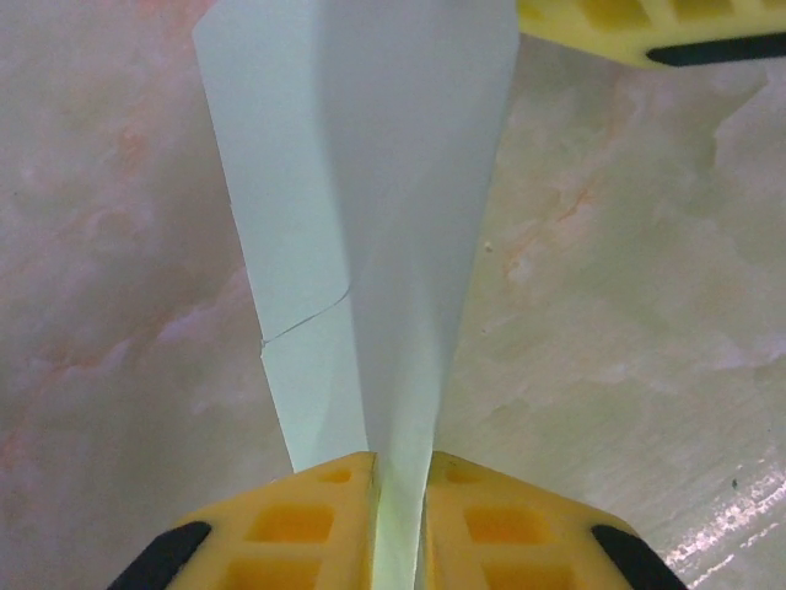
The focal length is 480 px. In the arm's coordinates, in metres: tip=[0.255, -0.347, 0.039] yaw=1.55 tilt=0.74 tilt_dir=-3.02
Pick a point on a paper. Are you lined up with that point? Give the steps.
Paper: at (356, 184)
Spot straight below the gripper: (408, 439)
Error right in the image ~ -0.013 m
Error up in the image ~ 0.065 m
Image right, in the arm's axes = (cos(yaw), sin(yaw)) = (cos(1.55), sin(1.55)) = (0.021, 1.000)
Image up, in the arm's axes = (-sin(yaw), cos(yaw)) = (-1.000, 0.021)
Move = error right * image right + error up * image up = -0.013 * (0.021, 1.000) + 0.065 * (-1.000, 0.021) = (-0.065, -0.012) m
New position = tip + move = (0.255, -0.347) + (-0.065, -0.012) = (0.190, -0.359) m
Distance to move = sqrt((-0.065)**2 + (-0.012)**2) = 0.066 m
Lined up (within 0.02 m)? 0.066 >= 0.02, so no
